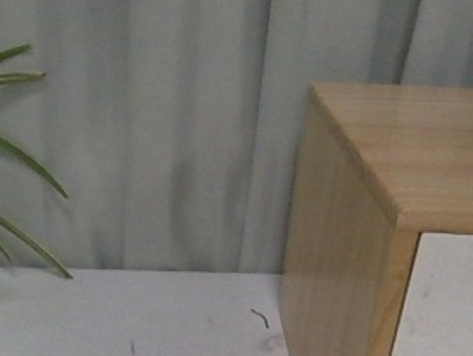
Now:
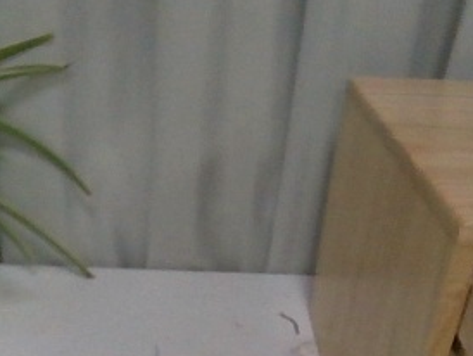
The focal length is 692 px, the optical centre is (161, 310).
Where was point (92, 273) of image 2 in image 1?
[71, 274]
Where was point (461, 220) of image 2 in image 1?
[400, 206]
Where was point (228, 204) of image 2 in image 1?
[201, 206]
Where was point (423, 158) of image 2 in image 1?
[371, 153]
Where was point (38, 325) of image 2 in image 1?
[19, 323]
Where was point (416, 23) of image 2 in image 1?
[374, 31]
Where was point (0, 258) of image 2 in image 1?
out of view
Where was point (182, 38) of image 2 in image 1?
[153, 47]
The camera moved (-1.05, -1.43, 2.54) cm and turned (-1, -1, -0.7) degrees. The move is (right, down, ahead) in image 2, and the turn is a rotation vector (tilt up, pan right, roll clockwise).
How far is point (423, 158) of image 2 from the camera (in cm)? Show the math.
Same point in image 1: (371, 153)
Lens distortion: small
With the camera's turn undone = (371, 153) rotated by (1, 1, 0.7) degrees = (387, 142)
Shift in x = 387 - 423 = -36 px
Pixels from centre = 387 - 161 = 226 px
Depth = (focal length · move right - pixels from centre · move ahead) / shift = (692 · (-1.05) - 226 · 2.54) / (-36) = (-726.6 - 574.04) / (-36) = -1300.64 / (-36) = 36.1 cm
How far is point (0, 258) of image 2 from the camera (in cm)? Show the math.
Same point in image 1: out of view, so can't triangulate
Depth by eye ≈ 69.1 cm
